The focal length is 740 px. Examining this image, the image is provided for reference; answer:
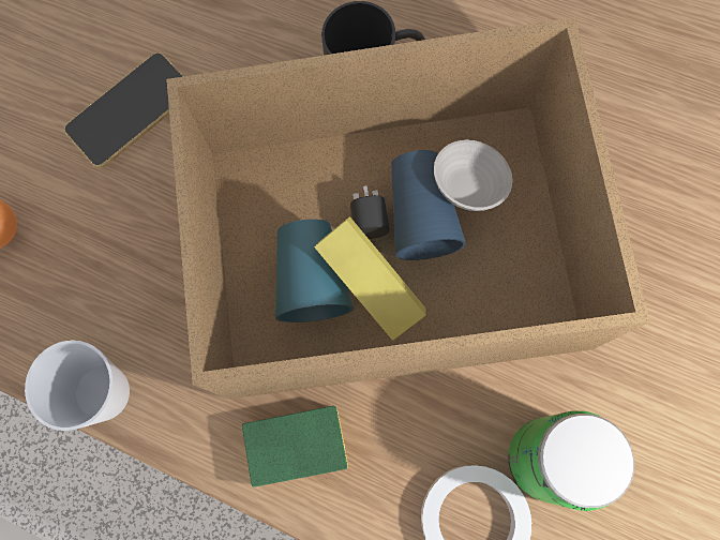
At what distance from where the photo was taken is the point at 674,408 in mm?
800

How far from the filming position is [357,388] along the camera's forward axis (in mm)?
809

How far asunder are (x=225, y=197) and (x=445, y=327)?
0.295 metres

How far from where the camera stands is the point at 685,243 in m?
0.844

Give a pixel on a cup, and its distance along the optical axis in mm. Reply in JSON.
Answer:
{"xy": [74, 387], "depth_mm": 802}

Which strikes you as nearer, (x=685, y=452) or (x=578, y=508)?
(x=578, y=508)

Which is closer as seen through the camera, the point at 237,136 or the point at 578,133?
the point at 578,133

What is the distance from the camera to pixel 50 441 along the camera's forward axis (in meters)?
1.461

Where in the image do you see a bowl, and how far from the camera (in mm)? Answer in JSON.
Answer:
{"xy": [473, 175], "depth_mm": 810}

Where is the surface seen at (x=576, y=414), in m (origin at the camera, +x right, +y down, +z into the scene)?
(0.190, 0.126, 0.660)

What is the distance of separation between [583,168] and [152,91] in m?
0.510

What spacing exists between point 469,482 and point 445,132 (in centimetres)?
39.7

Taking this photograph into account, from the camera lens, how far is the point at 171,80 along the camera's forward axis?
2.345 feet

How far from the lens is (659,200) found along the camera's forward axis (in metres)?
0.856

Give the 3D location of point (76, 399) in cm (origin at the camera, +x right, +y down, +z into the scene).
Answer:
(-31.5, 14.3, 80.5)

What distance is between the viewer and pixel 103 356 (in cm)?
72.4

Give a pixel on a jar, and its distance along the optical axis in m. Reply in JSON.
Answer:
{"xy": [572, 460], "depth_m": 0.649}

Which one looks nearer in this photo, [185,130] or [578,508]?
[578,508]

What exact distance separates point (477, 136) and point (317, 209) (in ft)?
0.676

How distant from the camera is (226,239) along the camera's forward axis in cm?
84.9

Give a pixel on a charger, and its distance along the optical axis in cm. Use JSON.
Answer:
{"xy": [370, 213], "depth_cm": 80.7}
